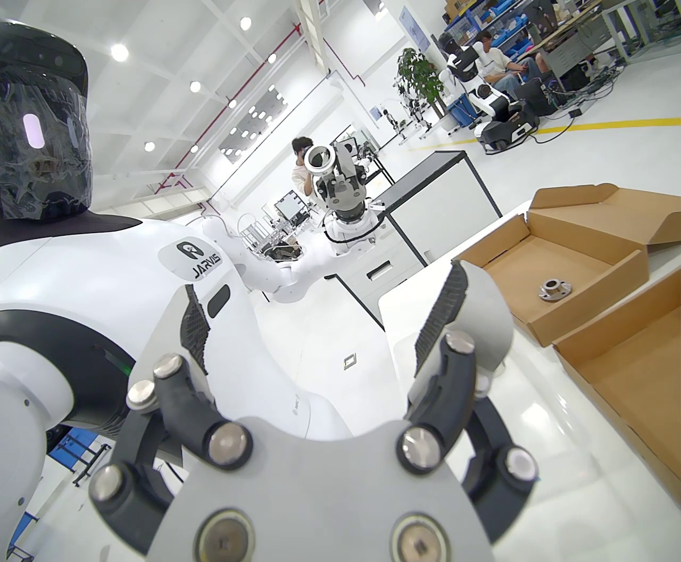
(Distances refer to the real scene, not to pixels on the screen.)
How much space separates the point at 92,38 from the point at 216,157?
3353 millimetres

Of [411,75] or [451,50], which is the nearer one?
[451,50]

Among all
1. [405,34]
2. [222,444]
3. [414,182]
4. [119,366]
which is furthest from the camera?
[405,34]

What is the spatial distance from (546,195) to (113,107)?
5232 millimetres

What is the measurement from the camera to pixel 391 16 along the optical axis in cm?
419.3

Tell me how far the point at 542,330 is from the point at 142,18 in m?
4.760

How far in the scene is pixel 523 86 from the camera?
2965 millimetres

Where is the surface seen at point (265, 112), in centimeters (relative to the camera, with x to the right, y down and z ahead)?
(-140.5, -354.7, 556.2)

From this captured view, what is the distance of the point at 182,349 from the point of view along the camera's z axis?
87 mm

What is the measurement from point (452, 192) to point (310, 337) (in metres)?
2.146

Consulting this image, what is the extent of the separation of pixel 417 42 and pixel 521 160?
113.63 inches

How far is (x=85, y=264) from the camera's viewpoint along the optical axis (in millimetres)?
257

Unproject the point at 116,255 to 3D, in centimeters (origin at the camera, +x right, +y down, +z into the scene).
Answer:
(-23.6, -2.0, 27.9)

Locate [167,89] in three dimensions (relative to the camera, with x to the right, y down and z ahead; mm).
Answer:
(-2615, -2973, 3991)

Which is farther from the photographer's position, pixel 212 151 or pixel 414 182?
pixel 212 151

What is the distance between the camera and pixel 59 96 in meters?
0.269

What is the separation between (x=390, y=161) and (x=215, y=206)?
4.041m

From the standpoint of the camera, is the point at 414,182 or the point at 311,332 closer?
the point at 414,182

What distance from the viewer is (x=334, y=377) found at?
1.989m

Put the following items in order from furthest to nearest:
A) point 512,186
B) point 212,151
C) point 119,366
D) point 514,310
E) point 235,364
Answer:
point 212,151, point 512,186, point 514,310, point 235,364, point 119,366

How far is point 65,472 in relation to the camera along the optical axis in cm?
324.9

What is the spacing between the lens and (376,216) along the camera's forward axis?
0.533 meters

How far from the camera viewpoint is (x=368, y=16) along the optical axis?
4.372 meters
